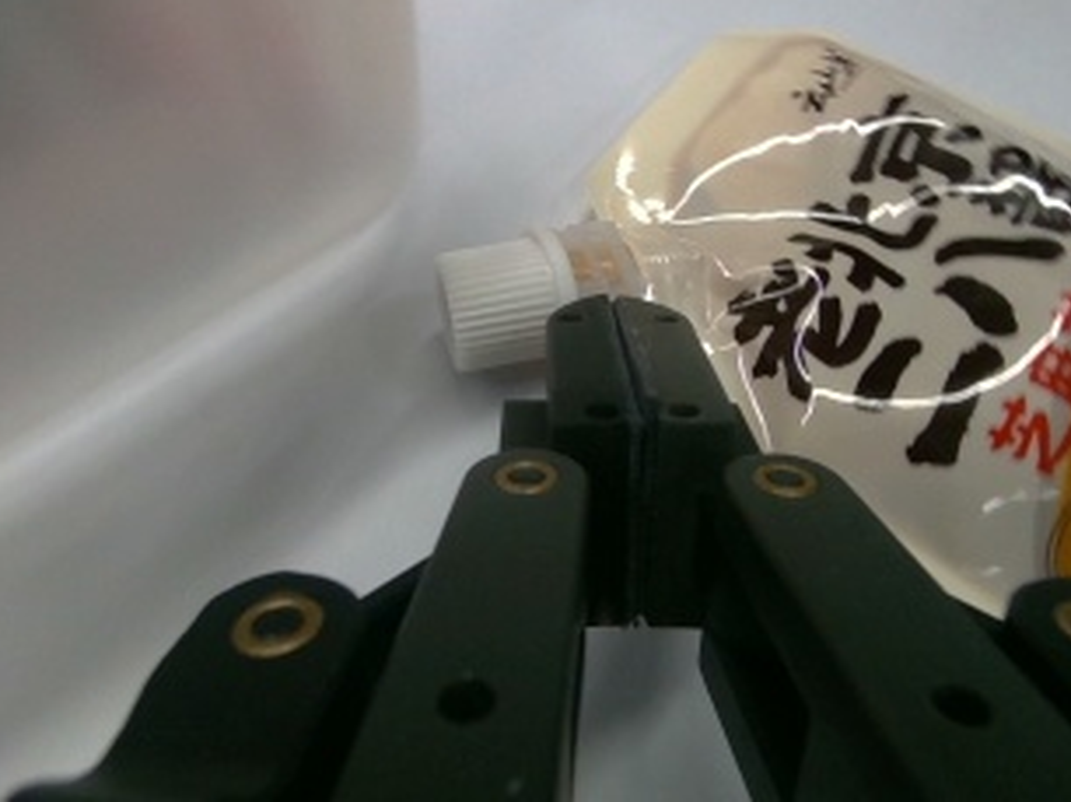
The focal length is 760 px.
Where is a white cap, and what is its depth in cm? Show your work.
Position in the image: (505, 281)
Edges: (446, 312), (574, 288)
Apparent span = sqrt((574 - 446)^2 + (312 - 288)^2) = 130 px
Real span ≈ 1.7 cm
Depth = focal length * real span / apparent span = 760 * 1.7 / 130 = 9.9 cm
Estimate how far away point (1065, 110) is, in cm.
13.9
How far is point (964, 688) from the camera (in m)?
0.051
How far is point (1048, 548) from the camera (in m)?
0.091
